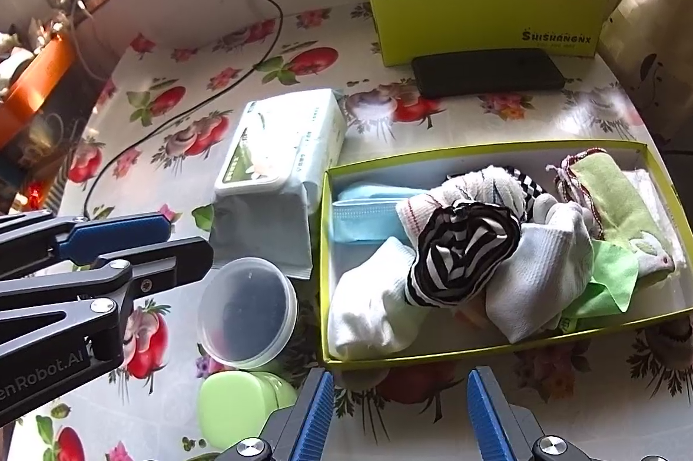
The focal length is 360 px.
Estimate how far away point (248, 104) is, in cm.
28.9
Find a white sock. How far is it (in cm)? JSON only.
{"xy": [370, 323], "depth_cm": 20.2}
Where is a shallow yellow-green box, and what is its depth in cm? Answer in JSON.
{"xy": [423, 22], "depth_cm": 31.7}
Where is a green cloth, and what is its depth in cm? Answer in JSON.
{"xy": [609, 290], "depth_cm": 19.3}
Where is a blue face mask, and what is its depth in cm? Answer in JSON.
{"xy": [364, 216], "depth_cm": 25.3}
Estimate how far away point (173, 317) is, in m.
0.28
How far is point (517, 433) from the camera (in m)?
0.08
